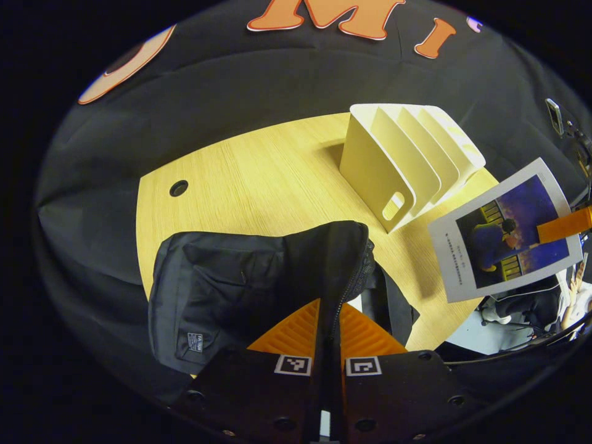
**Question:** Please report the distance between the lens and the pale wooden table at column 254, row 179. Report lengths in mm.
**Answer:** Roughly 454 mm from the viewpoint.

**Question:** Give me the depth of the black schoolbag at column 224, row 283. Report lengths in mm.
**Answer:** 293 mm or so.

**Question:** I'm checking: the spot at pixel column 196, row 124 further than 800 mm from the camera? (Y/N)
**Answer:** N

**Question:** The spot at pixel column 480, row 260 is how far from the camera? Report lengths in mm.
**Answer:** 191 mm or so.

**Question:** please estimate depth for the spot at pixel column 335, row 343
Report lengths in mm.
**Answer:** Close to 81 mm.

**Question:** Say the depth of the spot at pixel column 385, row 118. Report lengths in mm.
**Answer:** I'd estimate 335 mm.

